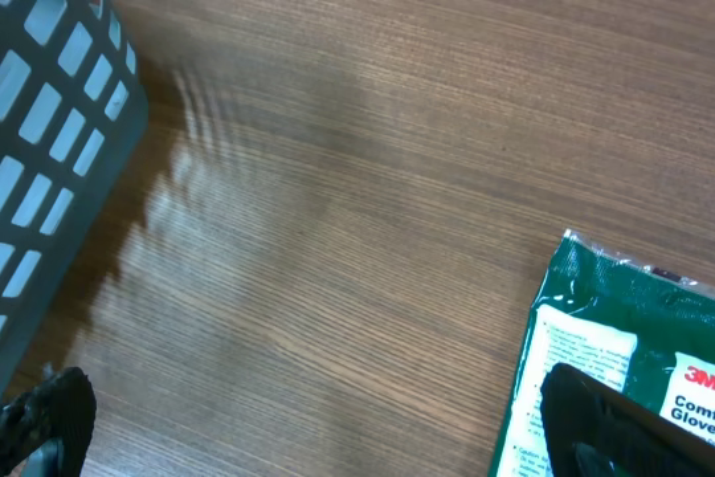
Would the gripper still be short of the green packet near <628, 322> after advancing 3 in in the direction it points?
A) No B) Yes
B)

Which way should I jog the tool to line it up with the green packet near <628, 322>, left or right?
A) right B) left
A)

